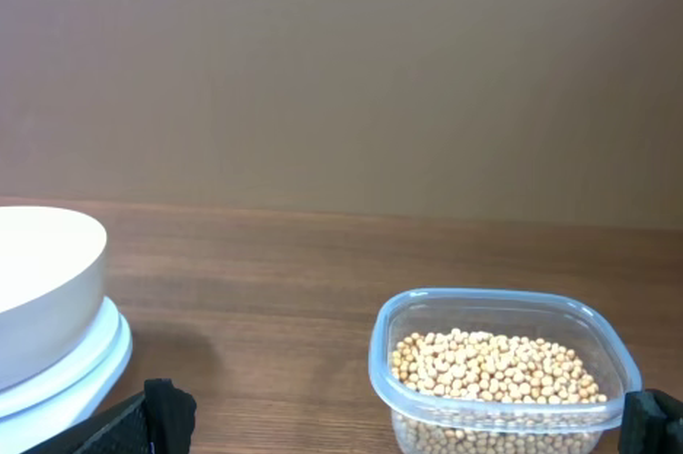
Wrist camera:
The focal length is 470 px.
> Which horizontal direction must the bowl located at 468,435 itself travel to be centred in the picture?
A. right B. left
B. left
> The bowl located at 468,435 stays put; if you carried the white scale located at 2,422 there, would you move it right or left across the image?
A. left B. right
B. right
